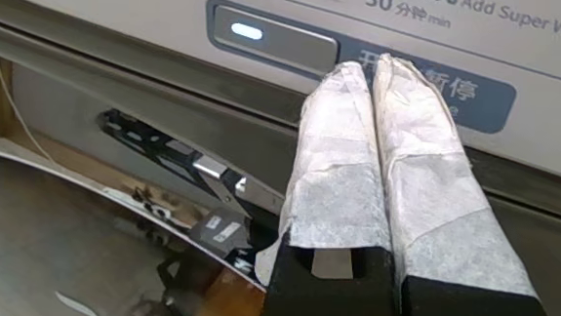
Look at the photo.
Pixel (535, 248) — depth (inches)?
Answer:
About 6.0 in from the camera.
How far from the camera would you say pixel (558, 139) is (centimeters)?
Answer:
It's 12.4 cm away.
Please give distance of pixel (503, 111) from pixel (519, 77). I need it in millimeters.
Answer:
About 9 mm, straight-line.
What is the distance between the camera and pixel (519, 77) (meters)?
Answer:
It's about 0.117 m away.
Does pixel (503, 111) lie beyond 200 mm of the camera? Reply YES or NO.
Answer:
NO
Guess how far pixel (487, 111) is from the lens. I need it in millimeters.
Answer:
It's roughly 126 mm from the lens.
